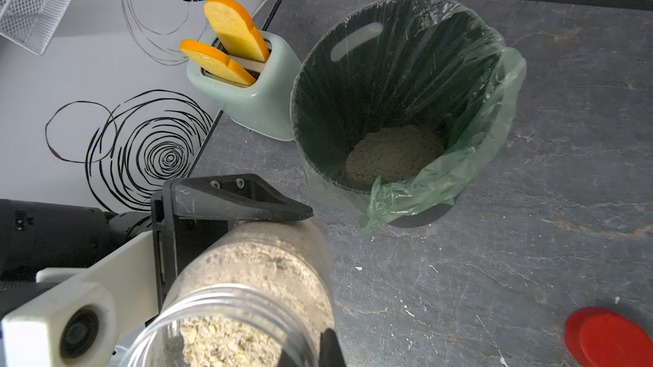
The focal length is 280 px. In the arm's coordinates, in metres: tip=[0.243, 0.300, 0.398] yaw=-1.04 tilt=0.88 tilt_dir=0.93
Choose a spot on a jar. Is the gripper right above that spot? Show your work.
Jar: at (258, 279)
Where the gripper would land: (418, 302)
Gap right in the image ≈ -0.021 m
Gap up in the image ≈ 0.019 m
Image right, in the arm's axes = (cos(yaw), sin(yaw)) = (cos(-1.04), sin(-1.04)) = (0.506, -0.862)
Image up, in the arm's axes = (-sin(yaw), cos(yaw)) = (0.862, 0.506)
Move = gap right × image right + gap up × image up = -0.021 × (0.506, -0.862) + 0.019 × (0.862, 0.506) = (0.006, 0.028) m
New position = tip + move = (0.243, 0.300) + (0.006, 0.028) = (0.249, 0.328) m
Distance to move = √(0.006² + 0.028²) = 0.029 m
Lined up (within 0.02 m)? 0.029 ≥ 0.02, so no
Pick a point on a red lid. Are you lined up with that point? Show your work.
Red lid: at (607, 341)
Where the gripper would land: (418, 302)
Gap right in the image ≈ 0.200 m
Gap up in the image ≈ -0.033 m
Image right, in the arm's axes = (cos(yaw), sin(yaw)) = (cos(-1.04), sin(-1.04)) = (0.506, -0.862)
Image up, in the arm's axes = (-sin(yaw), cos(yaw)) = (0.862, 0.506)
Move = gap right × image right + gap up × image up = 0.200 × (0.506, -0.862) + (-0.033) × (0.862, 0.506) = (0.073, -0.189) m
New position = tip + move = (0.243, 0.300) + (0.073, -0.189) = (0.316, 0.111) m
Distance to move = √(0.073² + (-0.189)²) = 0.203 m
Lined up (within 0.02 m)? 0.203 ≥ 0.02, so no
